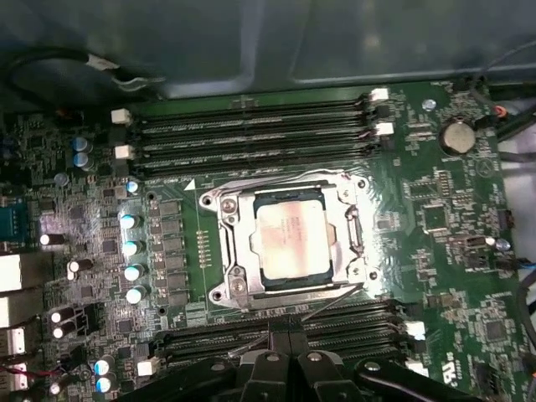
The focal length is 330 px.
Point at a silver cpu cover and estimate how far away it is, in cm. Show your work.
Position in the image: (298, 234)
Opposite edges: (220, 247), (360, 232)
Size in the image = √((360 − 220)² + (247 − 232)²) = 141 px
True size ≈ 8.3 cm
Depth = focal length × true size ÷ size in the image = 330 × 8.3 ÷ 141 = 19.4 cm
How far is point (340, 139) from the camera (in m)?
0.20
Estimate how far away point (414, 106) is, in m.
0.21
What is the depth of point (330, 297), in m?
0.20
